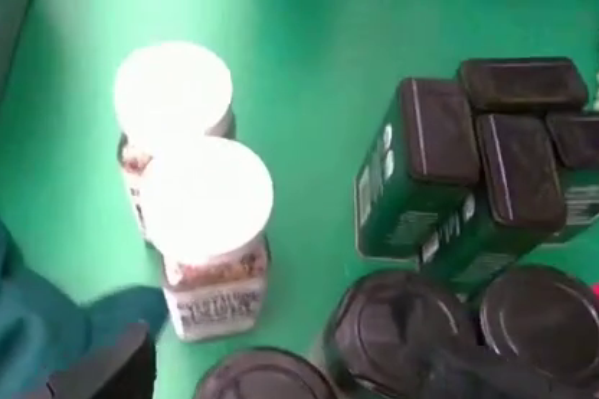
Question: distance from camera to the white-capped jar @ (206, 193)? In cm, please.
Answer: 15.6

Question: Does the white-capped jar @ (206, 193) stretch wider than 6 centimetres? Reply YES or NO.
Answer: NO.

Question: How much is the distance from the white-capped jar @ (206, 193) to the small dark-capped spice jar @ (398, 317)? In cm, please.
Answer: 7.3

